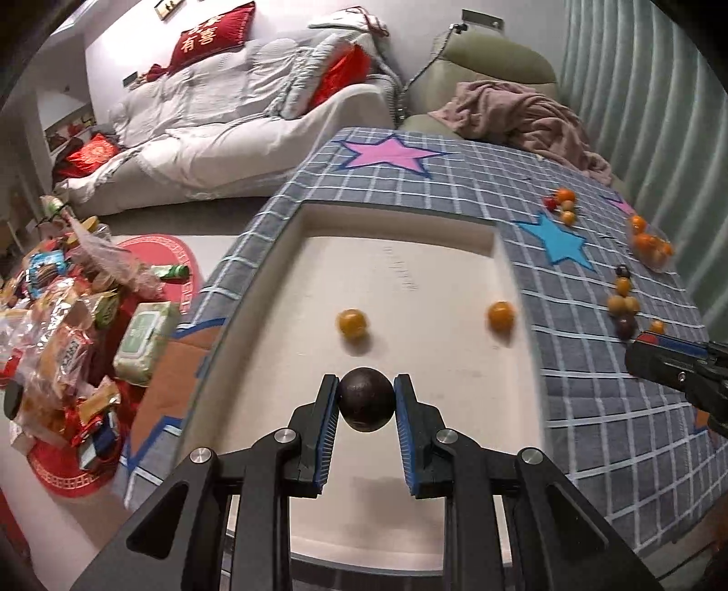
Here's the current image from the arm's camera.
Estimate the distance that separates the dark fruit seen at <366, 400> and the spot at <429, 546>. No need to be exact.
11 cm

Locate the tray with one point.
<400, 218>

